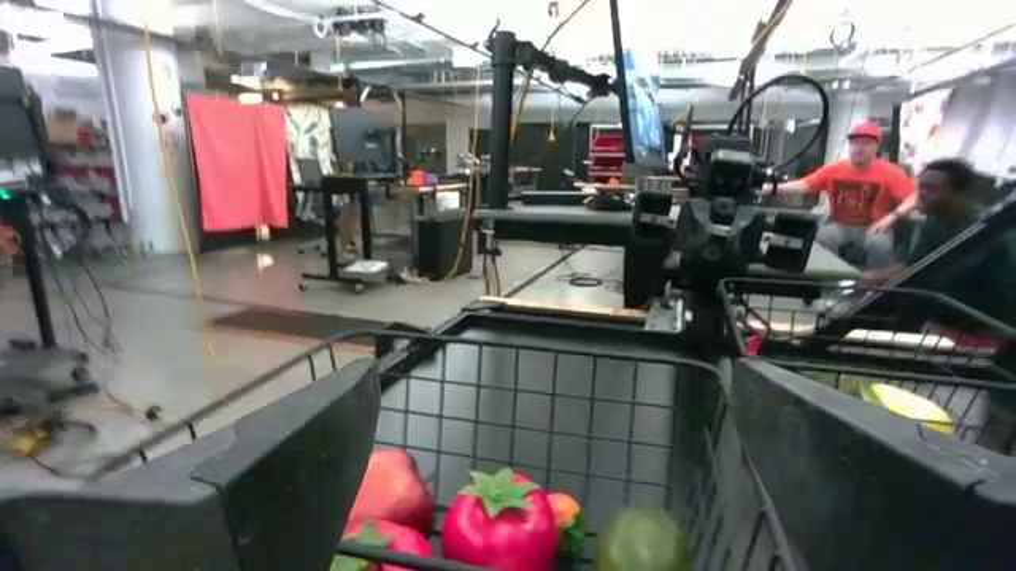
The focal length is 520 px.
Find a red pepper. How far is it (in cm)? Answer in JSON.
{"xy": [499, 536], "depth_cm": 28.6}
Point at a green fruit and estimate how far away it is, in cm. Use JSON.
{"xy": [640, 546], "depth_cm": 28.5}
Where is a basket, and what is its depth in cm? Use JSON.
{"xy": [923, 346], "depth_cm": 68.7}
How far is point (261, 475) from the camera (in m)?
0.06
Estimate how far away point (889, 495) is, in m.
0.07
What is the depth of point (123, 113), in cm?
492.1
